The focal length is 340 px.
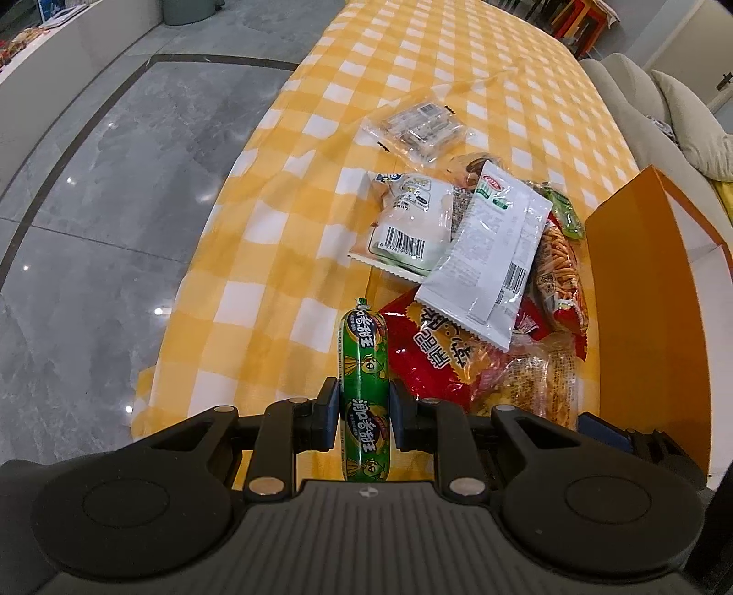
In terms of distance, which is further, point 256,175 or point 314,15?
point 314,15

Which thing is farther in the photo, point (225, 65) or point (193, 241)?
point (225, 65)

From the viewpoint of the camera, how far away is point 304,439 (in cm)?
9.7

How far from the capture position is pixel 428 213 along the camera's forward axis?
8.50 inches

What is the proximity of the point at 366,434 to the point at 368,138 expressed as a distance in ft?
0.812

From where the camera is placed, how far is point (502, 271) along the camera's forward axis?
19.6cm

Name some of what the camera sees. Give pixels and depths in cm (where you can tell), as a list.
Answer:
- pale sofa (660,105)
- clear wrapped packet (419,126)
- grey tiled floor (91,206): 59.0 cm
- green sausage stick (364,361): 14.0 cm
- white sachet (495,256): 20.0 cm
- red bag (440,352): 20.2 cm

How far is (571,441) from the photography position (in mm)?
69

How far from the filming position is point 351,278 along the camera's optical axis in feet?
0.745

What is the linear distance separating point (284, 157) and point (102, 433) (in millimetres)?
587

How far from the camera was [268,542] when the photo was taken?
0.045 meters

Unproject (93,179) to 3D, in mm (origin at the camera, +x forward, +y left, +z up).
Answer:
(611, 693, 319)

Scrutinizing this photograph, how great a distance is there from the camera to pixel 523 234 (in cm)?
21.2

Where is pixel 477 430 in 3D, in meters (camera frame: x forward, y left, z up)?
(0.092, -0.032, -0.037)

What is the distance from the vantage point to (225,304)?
0.648 feet

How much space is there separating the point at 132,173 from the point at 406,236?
2.596 feet

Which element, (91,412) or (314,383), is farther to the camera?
(91,412)

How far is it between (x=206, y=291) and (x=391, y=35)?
442 mm
